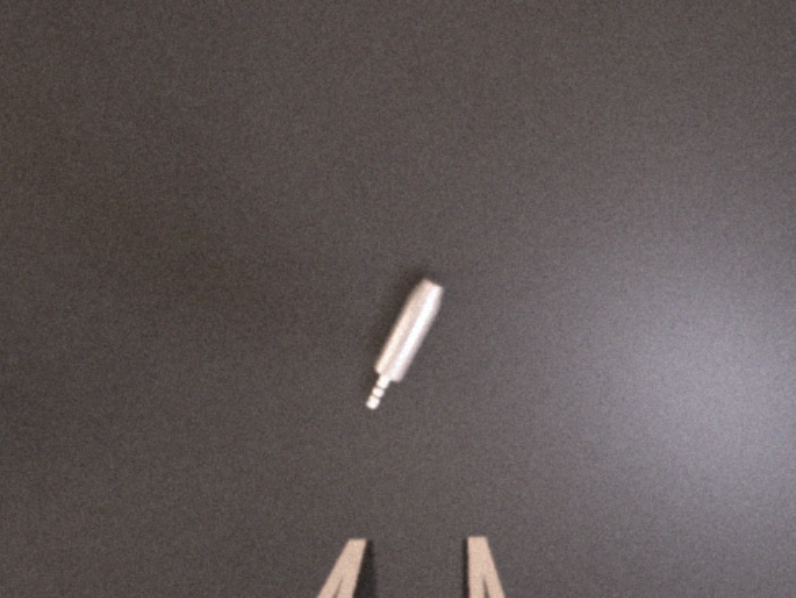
Q: Work out how the tool tip must move in its own frame to touch the plug located at (407, 335).
A: Using the gripper's own axes, the move from the fingertips to the plug located at (407, 335) is 7 mm left, 33 mm up and 64 mm forward.
Q: For alignment with the spot at (547, 140), would you move the gripper left or right?
A: In this image, the spot at (547, 140) sits on the gripper's right.
